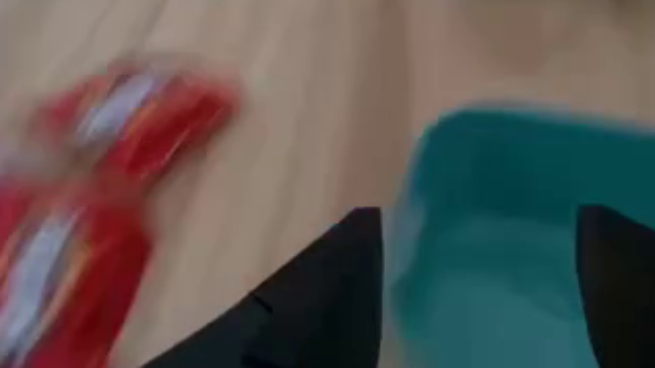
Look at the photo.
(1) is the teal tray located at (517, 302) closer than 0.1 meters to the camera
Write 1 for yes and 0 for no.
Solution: 0
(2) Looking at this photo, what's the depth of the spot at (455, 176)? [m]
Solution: 0.252 meters
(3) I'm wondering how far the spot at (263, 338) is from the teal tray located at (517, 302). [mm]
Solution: 201 millimeters
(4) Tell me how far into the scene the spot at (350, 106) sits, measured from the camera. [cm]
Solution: 32.2 centimeters
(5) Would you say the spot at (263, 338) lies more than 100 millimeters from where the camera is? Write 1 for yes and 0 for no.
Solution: 0
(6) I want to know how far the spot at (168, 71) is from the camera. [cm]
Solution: 32.2 centimeters
